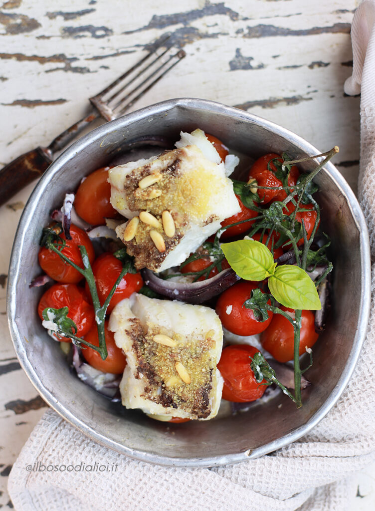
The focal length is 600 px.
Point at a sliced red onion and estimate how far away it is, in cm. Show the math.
Position in the image: (192, 287)
Endpoints: (148, 286), (239, 279)
Apparent size = √((239 − 148)² + (286 − 279)²) = 91 px
True size ≈ 5.6 cm
Distance from the camera = focal length × true size ÷ apparent size = 600 × 5.6 ÷ 91 = 36.9 cm
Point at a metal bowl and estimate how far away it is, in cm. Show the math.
Position in the image: (217, 430)
Endpoints: (161, 104), (222, 464)
Apparent size = √((222 − 161)² + (464 − 104)²) = 365 px
True size ≈ 21.5 cm
Distance from the camera = focal length × true size ÷ apparent size = 600 × 21.5 ÷ 365 = 35.3 cm
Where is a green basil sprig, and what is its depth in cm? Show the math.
Position in the image: (277, 277)
Endpoints: (223, 243), (320, 305)
Apparent size = √((320 − 223)² + (305 − 243)²) = 115 px
True size ≈ 6.4 cm
Distance from the camera = focal length × true size ÷ apparent size = 600 × 6.4 ÷ 115 = 33.4 cm
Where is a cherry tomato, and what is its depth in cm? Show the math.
Position in the image: (71, 253)
Endpoints: (50, 276), (87, 234)
Apparent size = √((87 − 50)² + (276 − 234)²) = 56 px
True size ≈ 3.4 cm
Distance from the camera = focal length × true size ÷ apparent size = 600 × 3.4 ÷ 56 = 36.4 cm
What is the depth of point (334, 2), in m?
0.400
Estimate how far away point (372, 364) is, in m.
0.357
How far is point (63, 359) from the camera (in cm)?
38.1
